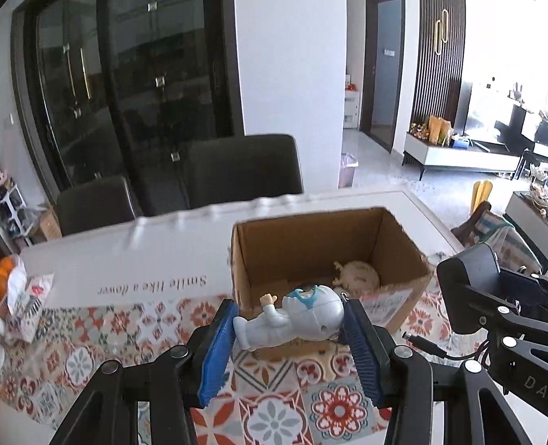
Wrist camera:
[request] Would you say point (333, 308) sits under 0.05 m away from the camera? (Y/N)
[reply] N.
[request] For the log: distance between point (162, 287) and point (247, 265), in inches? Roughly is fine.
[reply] Approximately 8 in.
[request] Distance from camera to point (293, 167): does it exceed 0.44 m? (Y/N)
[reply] Y.
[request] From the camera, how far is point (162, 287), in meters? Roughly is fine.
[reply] Approximately 0.46 m.
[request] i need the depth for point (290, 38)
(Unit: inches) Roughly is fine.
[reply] Approximately 42 in.
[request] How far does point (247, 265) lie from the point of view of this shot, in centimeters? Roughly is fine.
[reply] Approximately 40 cm.
